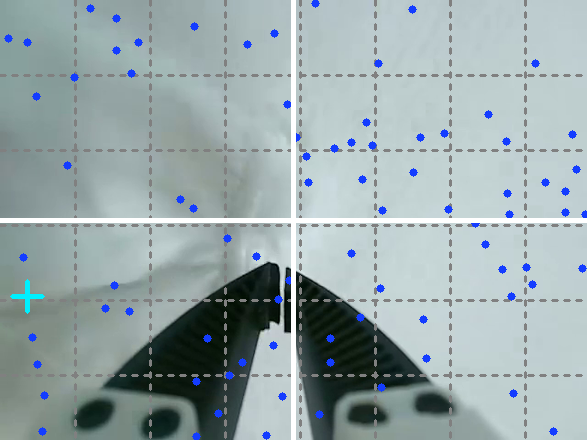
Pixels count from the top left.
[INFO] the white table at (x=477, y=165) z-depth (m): 0.155
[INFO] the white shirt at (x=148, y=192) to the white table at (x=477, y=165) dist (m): 0.122
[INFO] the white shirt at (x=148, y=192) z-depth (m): 0.151
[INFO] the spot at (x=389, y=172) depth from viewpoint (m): 0.154
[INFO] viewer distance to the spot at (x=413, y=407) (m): 0.074
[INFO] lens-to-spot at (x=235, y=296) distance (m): 0.115
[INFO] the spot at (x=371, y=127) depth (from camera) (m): 0.149
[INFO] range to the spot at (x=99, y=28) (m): 0.133
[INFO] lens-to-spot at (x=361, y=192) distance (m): 0.156
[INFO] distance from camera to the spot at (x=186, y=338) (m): 0.096
